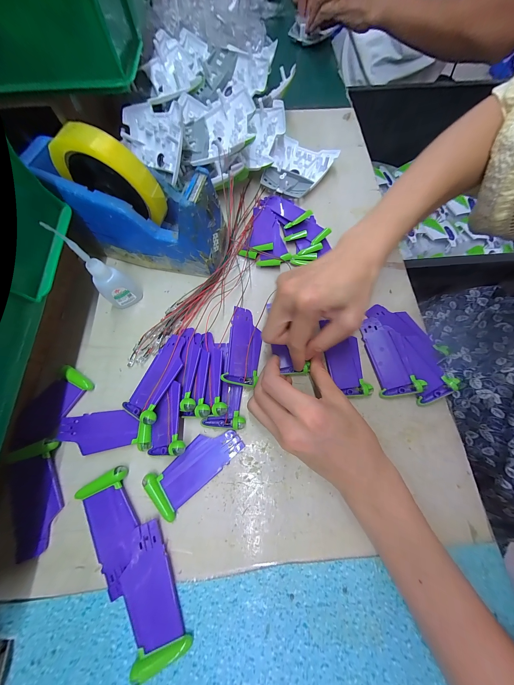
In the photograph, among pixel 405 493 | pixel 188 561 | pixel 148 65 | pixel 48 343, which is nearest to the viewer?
pixel 405 493

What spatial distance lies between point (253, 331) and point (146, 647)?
268 mm

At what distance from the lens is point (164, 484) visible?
0.658 feet

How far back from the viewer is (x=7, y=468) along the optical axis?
0.201m

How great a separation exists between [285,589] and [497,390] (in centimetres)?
30.8

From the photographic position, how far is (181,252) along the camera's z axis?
253mm

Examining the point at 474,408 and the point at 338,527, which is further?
the point at 474,408

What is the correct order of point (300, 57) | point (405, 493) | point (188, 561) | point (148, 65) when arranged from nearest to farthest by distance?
point (405, 493) < point (188, 561) < point (148, 65) < point (300, 57)

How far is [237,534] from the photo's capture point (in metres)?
0.193

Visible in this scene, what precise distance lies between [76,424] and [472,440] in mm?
478

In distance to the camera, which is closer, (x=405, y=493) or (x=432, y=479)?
(x=405, y=493)

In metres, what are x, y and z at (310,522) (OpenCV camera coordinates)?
(0.048, 0.162, 0.197)

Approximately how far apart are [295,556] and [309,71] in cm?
80.8

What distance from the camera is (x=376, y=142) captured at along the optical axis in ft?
1.789

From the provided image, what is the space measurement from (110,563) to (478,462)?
0.432 m

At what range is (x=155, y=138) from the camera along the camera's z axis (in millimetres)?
290

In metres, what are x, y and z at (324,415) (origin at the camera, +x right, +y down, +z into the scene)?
(0.052, 0.056, 0.169)

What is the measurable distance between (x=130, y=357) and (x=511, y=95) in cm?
43.5

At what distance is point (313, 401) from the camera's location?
0.569 ft

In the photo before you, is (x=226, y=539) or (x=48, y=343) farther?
(x=48, y=343)

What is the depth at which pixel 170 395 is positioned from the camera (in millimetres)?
222

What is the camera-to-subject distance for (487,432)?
273 millimetres

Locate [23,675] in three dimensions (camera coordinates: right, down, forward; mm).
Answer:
(-173, 247, 162)
